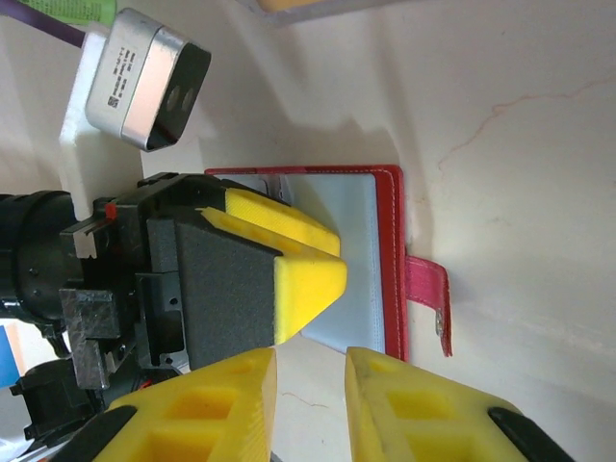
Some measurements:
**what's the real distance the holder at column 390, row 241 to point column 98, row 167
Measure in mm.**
roughly 126 millimetres

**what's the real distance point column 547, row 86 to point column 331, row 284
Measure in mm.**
roughly 99 millimetres

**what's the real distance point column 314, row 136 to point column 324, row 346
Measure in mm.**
roughly 123 millimetres

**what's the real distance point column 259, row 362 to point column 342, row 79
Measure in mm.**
roughly 135 millimetres

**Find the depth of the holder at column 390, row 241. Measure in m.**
The holder at column 390, row 241 sits about 0.165 metres away.

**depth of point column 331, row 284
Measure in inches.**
Around 5.9 inches.

